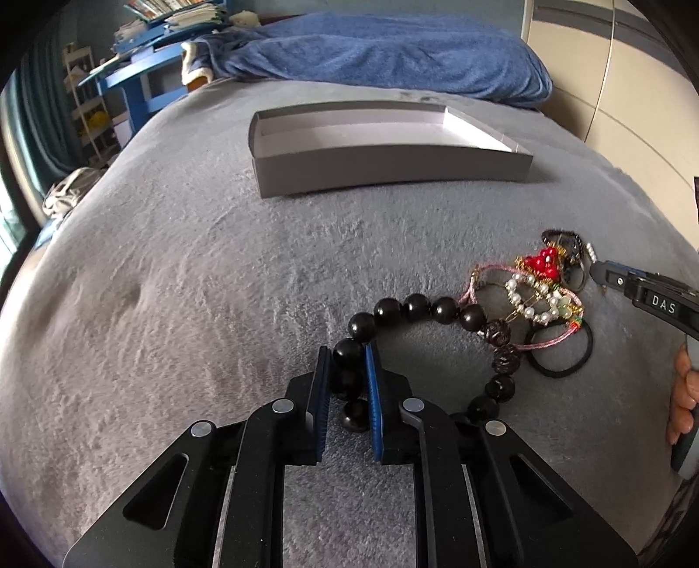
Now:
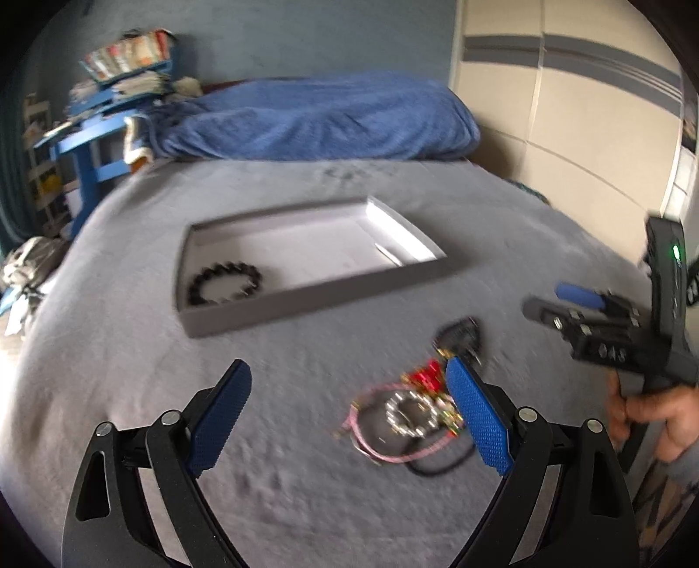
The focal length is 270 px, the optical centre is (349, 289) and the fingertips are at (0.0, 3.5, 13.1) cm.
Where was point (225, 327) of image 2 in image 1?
[307, 190]
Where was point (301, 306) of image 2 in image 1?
[394, 175]
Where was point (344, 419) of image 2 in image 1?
[462, 292]
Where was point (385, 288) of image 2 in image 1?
[478, 176]
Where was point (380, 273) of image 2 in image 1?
[472, 150]
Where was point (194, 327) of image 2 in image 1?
[270, 183]
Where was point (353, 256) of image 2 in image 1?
[439, 141]
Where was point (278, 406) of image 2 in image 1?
[377, 271]
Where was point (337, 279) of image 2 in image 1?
[430, 144]
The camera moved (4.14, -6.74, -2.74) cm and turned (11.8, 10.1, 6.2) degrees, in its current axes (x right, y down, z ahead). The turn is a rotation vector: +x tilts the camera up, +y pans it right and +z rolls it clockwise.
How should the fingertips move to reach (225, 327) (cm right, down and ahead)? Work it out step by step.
In image 1: (307, 190)
Lens distortion: too large to triangulate
Depth: about 22.9 cm
Right of the camera: about -11.5 cm
Down from the camera: about 3.6 cm
From the fingertips = (right, down, depth) - fingertips = (-11.5, 3.6, 22.9) - (0.0, 3.5, 13.1) = (-11.5, 0.1, 9.8) cm
Between the fingers? no
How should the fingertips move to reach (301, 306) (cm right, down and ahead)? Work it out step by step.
In image 1: (394, 175)
Lens distortion: too large to triangulate
Depth: about 25.3 cm
Right of the camera = (x - centre x) * depth / focal length = (301 - 349) * 25.3 / 270 = -4.5 cm
Down from the camera = (y - centre y) * depth / focal length = (306 - 289) * 25.3 / 270 = 1.6 cm
From the fingertips = (right, down, depth) - fingertips = (-4.5, 1.6, 25.3) - (0.0, 3.5, 13.1) = (-4.5, -1.9, 12.2) cm
Between the fingers? no
